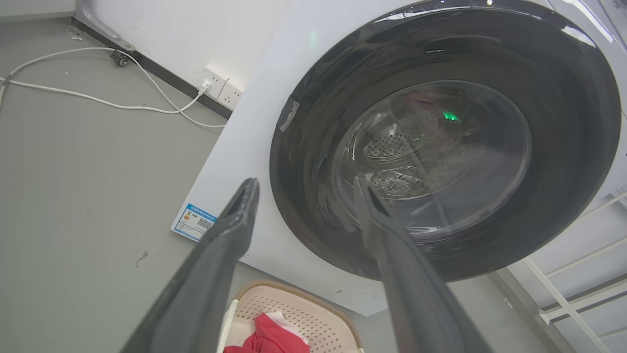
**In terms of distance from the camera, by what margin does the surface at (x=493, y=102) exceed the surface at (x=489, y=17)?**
81 mm.

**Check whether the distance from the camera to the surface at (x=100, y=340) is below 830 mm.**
Yes.

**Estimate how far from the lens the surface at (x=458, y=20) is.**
256 mm.

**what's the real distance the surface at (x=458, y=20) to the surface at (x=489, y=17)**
32 mm.

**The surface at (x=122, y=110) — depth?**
801 mm.

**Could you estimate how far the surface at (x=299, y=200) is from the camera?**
427 mm.

